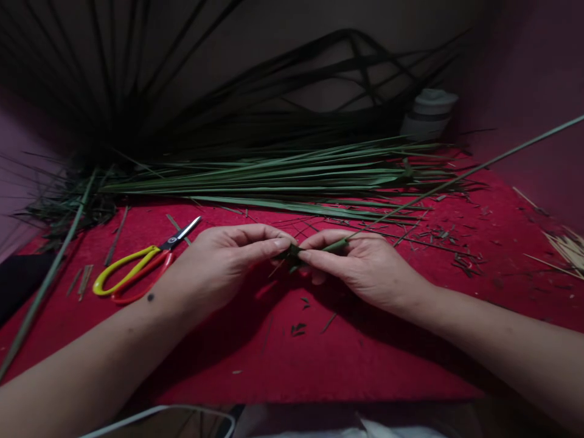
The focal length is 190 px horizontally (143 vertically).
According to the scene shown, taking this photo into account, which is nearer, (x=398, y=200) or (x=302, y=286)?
(x=302, y=286)

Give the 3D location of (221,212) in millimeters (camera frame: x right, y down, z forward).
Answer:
(-115, -14, 331)

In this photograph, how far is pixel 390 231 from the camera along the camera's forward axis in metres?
0.245

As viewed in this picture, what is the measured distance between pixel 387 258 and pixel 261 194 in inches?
9.47

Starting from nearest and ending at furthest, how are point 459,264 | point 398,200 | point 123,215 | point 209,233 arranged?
point 209,233 < point 459,264 < point 398,200 < point 123,215

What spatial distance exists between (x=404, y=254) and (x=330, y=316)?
125 mm

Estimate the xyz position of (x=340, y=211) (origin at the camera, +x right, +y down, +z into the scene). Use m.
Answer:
(0.072, -0.015, 0.282)

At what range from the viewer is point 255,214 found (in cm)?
31.3

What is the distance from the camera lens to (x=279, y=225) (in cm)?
29.0

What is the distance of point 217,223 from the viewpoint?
1.036 ft

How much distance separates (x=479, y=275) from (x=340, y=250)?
0.165 metres

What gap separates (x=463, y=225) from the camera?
0.763ft

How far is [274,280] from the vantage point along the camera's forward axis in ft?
0.749

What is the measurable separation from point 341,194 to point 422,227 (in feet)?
0.426

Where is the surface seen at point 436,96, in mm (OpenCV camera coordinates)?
(240, -271, 300)

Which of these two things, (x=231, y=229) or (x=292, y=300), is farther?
(x=292, y=300)

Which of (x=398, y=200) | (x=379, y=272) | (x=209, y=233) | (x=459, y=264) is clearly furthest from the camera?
(x=398, y=200)

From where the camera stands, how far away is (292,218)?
293 millimetres

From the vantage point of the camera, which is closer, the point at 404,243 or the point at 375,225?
the point at 404,243

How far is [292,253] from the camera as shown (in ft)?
0.620

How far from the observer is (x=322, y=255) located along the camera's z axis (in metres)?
0.168

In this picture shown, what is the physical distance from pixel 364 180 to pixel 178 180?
32.6cm

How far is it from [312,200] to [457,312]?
237 mm
